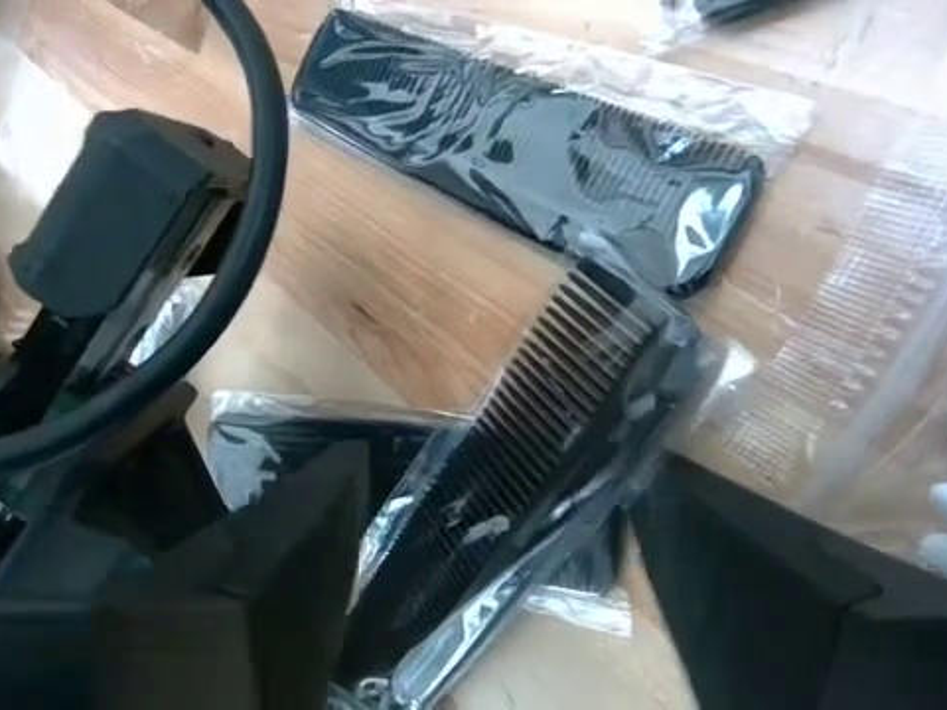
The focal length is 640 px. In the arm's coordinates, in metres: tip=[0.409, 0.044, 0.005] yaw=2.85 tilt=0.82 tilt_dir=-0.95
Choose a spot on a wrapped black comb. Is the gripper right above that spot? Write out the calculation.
Wrapped black comb: at (567, 444)
Where the gripper would land: (536, 463)
Gap right in the image: about 0.006 m
Gap up in the image: about 0.004 m
Image right, in the arm's axes = (cos(yaw), sin(yaw)) = (cos(2.85), sin(2.85)) = (-0.958, 0.287)
Image up, in the arm's axes = (-sin(yaw), cos(yaw)) = (-0.287, -0.958)
Move = gap right * image right + gap up * image up = 0.006 * (-0.958, 0.287) + 0.004 * (-0.287, -0.958) = (-0.007, -0.002) m
New position = tip + move = (0.409, 0.044) + (-0.007, -0.002) = (0.402, 0.042) m
Length of the move = sqrt((-0.007)^2 + (-0.002)^2) = 0.007 m
Lined up (within 0.02 m)? 0.007 < 0.02, so yes
